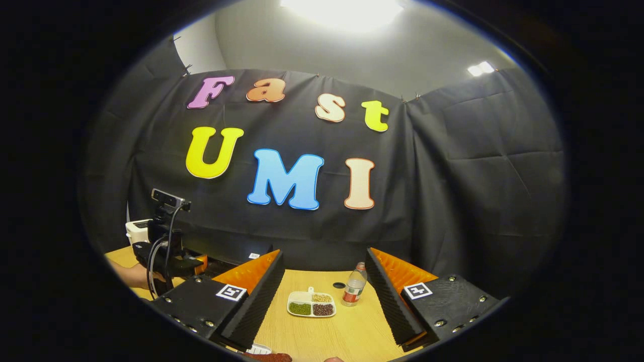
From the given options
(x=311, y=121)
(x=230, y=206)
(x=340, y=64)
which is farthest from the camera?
(x=340, y=64)

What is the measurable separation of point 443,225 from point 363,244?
1.500 ft

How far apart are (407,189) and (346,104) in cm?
69.2

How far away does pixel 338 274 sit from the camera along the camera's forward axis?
622 millimetres

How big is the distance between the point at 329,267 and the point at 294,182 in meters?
0.496

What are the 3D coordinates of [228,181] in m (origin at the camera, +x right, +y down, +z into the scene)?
(-0.442, -0.011, 0.663)

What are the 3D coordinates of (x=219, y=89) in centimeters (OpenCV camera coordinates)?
(-66.4, -67.4, 69.5)

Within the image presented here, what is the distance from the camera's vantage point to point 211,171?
64.0 cm

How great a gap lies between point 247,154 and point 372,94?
38.29 inches

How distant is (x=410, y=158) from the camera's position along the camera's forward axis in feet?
2.963

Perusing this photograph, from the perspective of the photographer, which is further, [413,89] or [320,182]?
[413,89]

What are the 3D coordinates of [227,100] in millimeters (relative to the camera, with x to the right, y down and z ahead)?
(-570, -556, 709)

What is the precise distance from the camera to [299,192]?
2.388 ft

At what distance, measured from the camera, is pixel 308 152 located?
0.773 metres

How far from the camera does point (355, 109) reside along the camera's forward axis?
90.8cm

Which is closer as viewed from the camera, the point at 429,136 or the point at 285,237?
the point at 285,237

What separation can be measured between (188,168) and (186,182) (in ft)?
0.268

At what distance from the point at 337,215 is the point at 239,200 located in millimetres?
463

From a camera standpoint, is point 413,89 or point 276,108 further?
point 413,89

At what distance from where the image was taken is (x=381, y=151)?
880mm

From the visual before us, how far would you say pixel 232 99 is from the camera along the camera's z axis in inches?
28.26

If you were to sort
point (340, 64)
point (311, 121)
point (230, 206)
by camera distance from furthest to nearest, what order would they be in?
point (340, 64)
point (311, 121)
point (230, 206)

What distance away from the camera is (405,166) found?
893 millimetres
